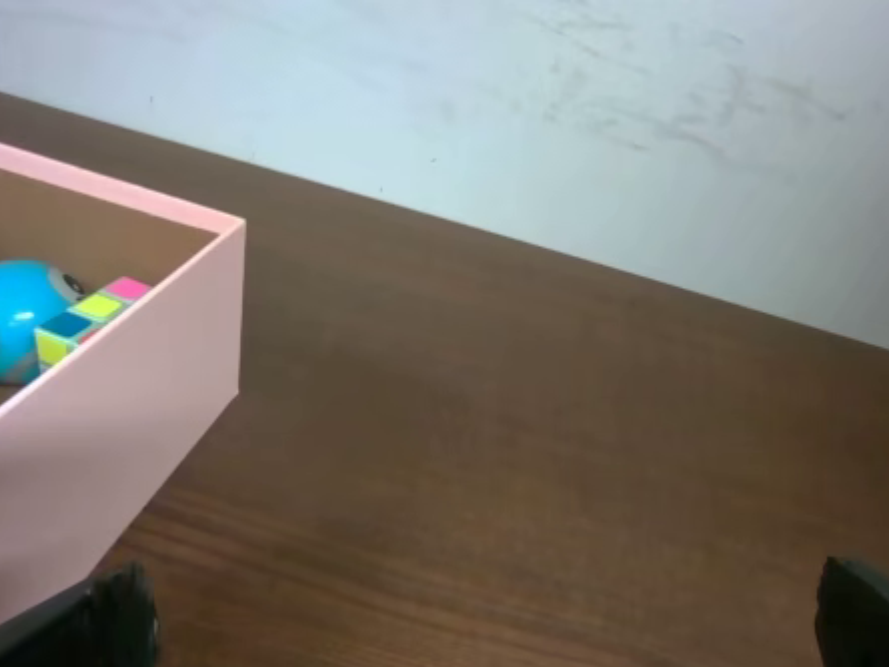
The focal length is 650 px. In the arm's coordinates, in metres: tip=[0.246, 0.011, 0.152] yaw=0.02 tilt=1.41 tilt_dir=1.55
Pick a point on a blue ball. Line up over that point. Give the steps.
Blue ball: at (7, 317)
Going straight down, the gripper lands: below the picture
Offset right in the picture ≈ -0.185 m
Offset up in the picture ≈ 0.185 m
Picture right, in the arm's axes = (cos(yaw), sin(yaw)) = (cos(0.02), sin(0.02)) = (1.000, 0.020)
Picture up, in the arm's axes = (-sin(yaw), cos(yaw)) = (-0.020, 1.000)
Move = offset right × picture right + offset up × picture up = -0.185 × (1.000, 0.020) + 0.185 × (-0.020, 1.000) = (-0.189, 0.181) m
Target = tip + move = (0.246, 0.011) + (-0.189, 0.181) = (0.057, 0.192) m
Distance to move = √((-0.189)² + 0.181²) = 0.262 m
Lined up to begin with (within 0.02 m)? 0.262 ≥ 0.02, so no
